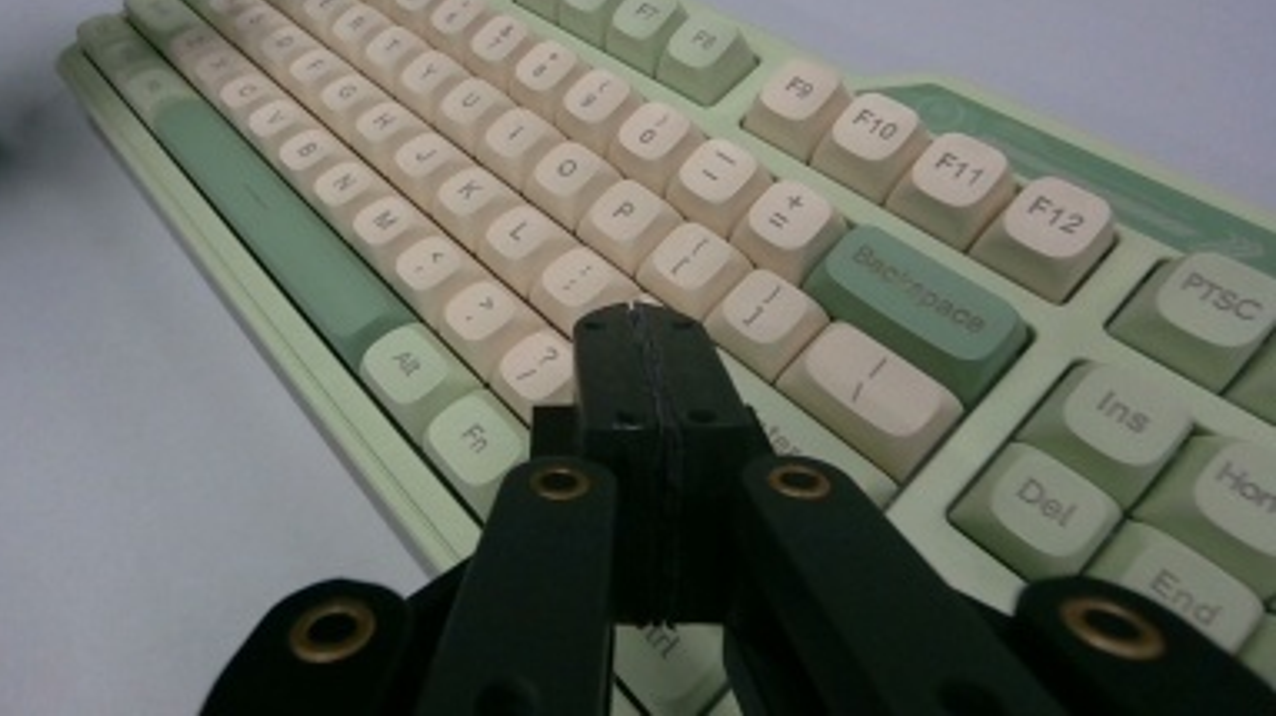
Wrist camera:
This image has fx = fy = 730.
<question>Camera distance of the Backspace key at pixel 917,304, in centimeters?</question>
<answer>12.8 centimeters.</answer>
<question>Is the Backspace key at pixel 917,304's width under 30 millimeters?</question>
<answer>Yes.</answer>
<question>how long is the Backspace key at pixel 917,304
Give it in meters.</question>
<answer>Somewhere around 0.035 meters.</answer>
